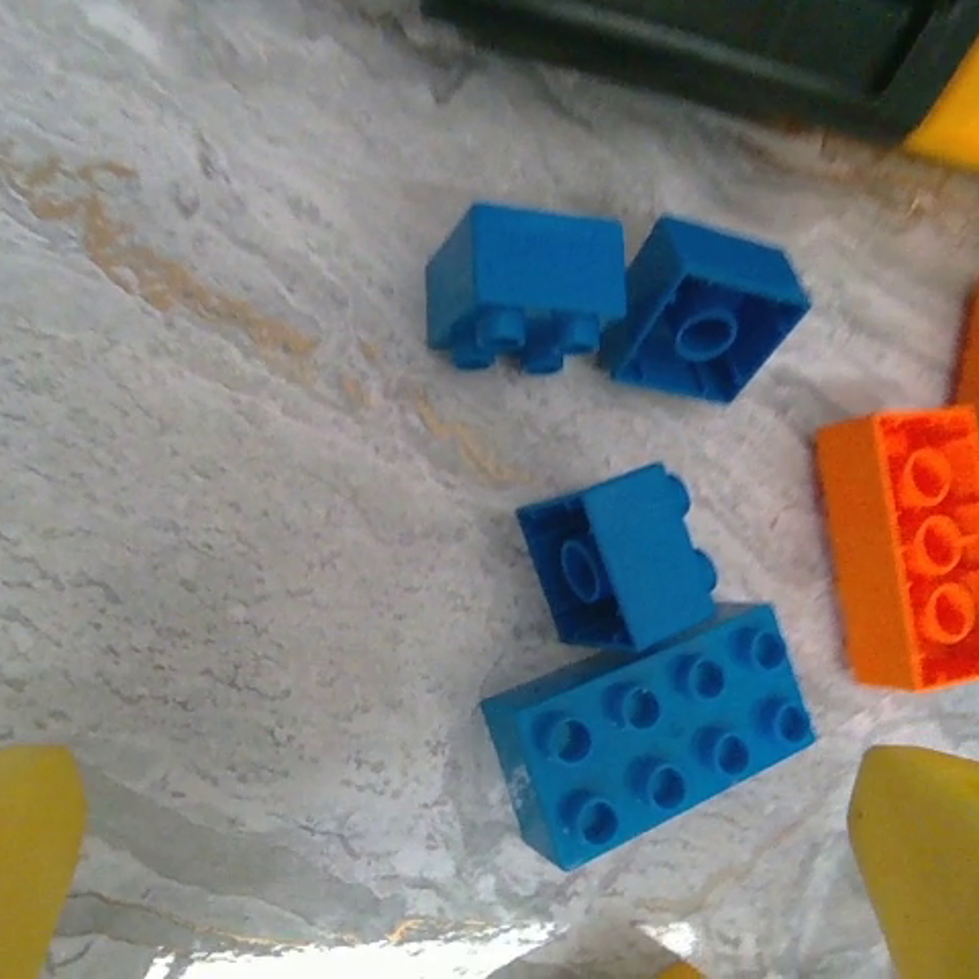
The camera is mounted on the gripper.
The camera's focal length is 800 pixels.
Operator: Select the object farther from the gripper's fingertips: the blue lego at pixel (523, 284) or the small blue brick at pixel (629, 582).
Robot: blue lego
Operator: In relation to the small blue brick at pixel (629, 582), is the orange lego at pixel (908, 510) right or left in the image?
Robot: right
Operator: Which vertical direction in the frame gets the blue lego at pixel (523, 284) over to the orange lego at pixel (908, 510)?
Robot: down
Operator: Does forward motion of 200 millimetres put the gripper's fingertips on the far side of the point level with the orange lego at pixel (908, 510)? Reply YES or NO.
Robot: YES
